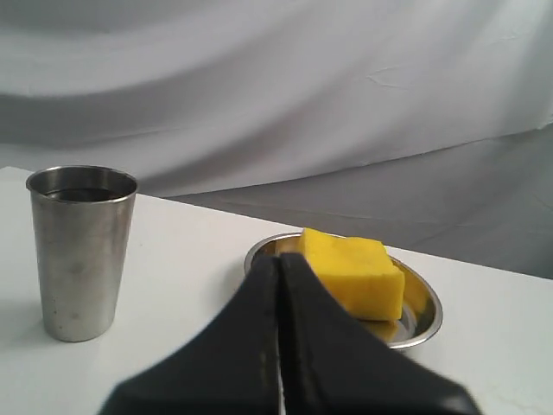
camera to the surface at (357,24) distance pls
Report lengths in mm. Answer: 970 millimetres, roughly.
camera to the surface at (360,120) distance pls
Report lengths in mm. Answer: 1052 millimetres, roughly.
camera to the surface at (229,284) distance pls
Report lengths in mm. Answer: 514 millimetres, roughly.
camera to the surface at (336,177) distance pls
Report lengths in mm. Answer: 1119 millimetres, roughly.
